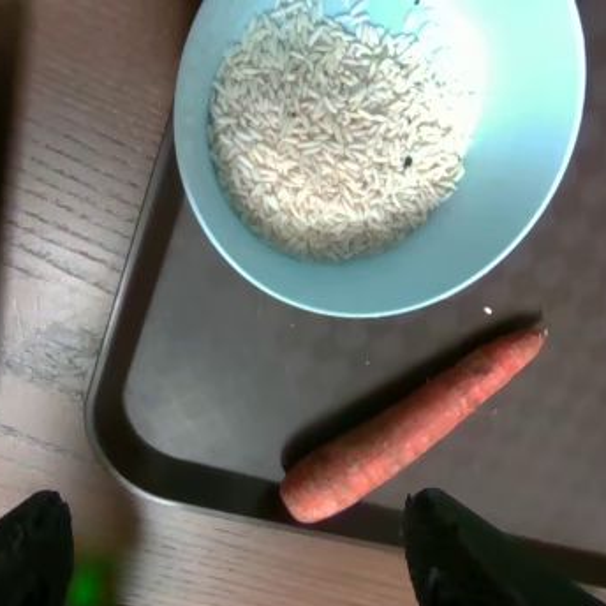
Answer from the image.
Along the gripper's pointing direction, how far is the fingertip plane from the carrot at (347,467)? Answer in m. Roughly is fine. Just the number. 0.12
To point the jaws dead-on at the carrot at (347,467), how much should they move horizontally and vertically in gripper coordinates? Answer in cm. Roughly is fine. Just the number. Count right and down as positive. (+5, +9)
